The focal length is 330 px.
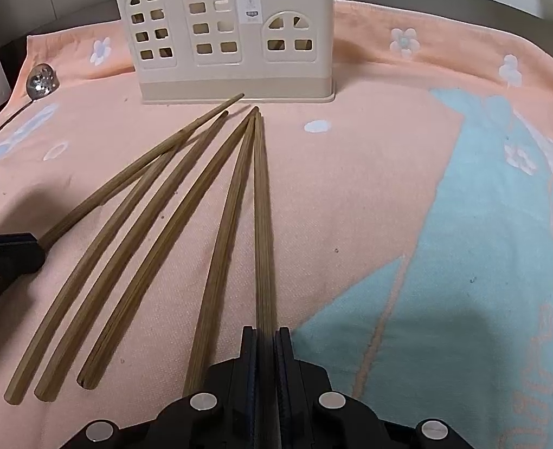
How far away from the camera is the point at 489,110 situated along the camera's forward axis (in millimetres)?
282

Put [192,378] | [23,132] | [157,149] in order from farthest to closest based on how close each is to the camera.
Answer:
[23,132], [157,149], [192,378]

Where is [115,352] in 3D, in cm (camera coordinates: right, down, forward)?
(-6.8, 5.3, 12.1)

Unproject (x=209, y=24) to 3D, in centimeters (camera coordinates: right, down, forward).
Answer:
(-5.3, -16.7, 23.6)

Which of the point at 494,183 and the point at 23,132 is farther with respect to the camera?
the point at 23,132

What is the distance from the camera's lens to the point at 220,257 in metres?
0.153

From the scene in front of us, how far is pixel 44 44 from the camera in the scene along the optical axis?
0.387m

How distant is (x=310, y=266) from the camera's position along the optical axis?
0.498 feet

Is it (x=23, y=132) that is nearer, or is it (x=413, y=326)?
(x=413, y=326)

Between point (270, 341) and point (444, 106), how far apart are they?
28.0cm

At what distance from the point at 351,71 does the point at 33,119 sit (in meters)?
0.403

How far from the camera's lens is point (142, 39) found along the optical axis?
256 millimetres

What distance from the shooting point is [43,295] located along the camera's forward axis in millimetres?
143

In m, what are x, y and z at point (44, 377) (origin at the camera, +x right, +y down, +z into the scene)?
(-0.102, 0.065, 0.109)

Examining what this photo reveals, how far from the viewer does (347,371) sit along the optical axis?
115 mm

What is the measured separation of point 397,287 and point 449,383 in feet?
0.161

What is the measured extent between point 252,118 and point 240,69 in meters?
0.053

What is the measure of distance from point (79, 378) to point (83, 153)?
203mm

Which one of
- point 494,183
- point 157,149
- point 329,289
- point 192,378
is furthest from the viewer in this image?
point 157,149

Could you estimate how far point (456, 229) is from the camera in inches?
6.47

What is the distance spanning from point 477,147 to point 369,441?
0.246m

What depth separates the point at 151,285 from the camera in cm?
14.6

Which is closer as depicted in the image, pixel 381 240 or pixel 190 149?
pixel 381 240
